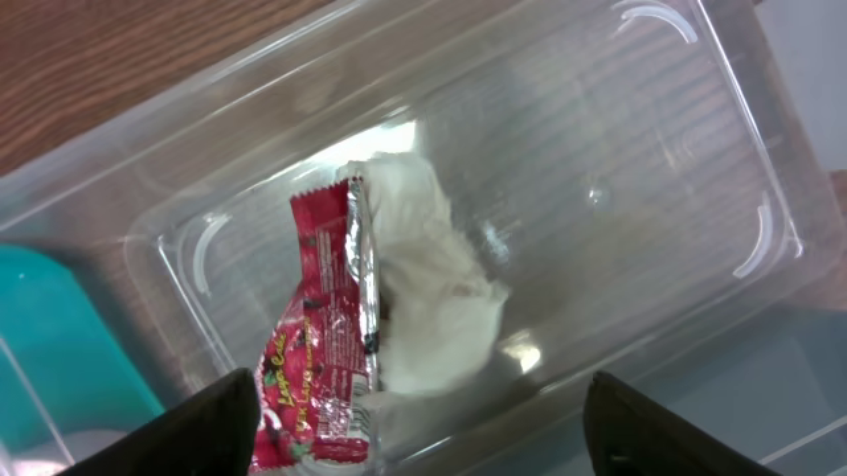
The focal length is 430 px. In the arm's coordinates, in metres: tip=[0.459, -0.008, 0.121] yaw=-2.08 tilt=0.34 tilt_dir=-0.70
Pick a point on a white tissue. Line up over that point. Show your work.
White tissue: at (440, 331)
Spot straight below the gripper: (407, 303)
Error right in the picture ≈ 0.014 m
Error up in the picture ≈ -0.012 m
Picture right, in the arm's axes = (cos(yaw), sin(yaw)) = (cos(-2.08), sin(-2.08)) = (-0.487, -0.873)
Picture up, in the arm's axes = (-sin(yaw), cos(yaw)) = (0.873, -0.487)
Move = error right · picture right + error up · picture up = 0.014 · (-0.487, -0.873) + (-0.012) · (0.873, -0.487) = (-0.017, -0.006) m
Target = tip + move = (0.459, -0.008) + (-0.017, -0.006) = (0.442, -0.014) m
Length of the move = √((-0.017)² + (-0.006)²) = 0.018 m
Lined up already (within 0.02 m)? 0.018 < 0.02, so yes
